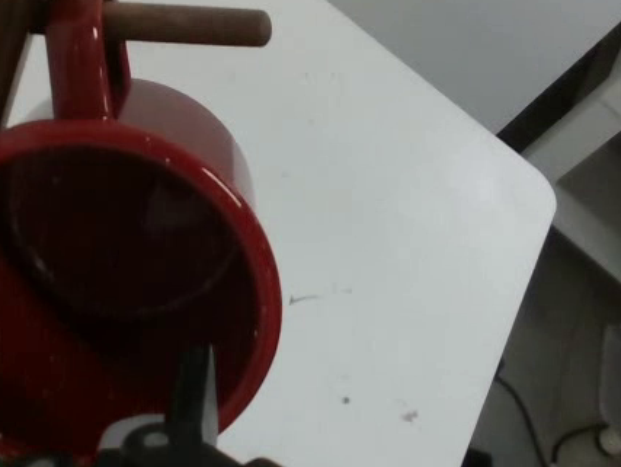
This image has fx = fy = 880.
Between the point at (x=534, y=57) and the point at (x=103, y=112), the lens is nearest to the point at (x=103, y=112).
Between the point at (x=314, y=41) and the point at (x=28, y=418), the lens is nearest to the point at (x=28, y=418).
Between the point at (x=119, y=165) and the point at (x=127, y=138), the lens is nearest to the point at (x=127, y=138).
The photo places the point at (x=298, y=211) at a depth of 59.8 centimetres.
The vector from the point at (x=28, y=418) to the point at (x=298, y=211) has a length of 36.1 centimetres.
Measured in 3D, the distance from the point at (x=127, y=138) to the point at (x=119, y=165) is 7.6 centimetres.
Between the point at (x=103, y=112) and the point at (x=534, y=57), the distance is 99.5 centimetres.
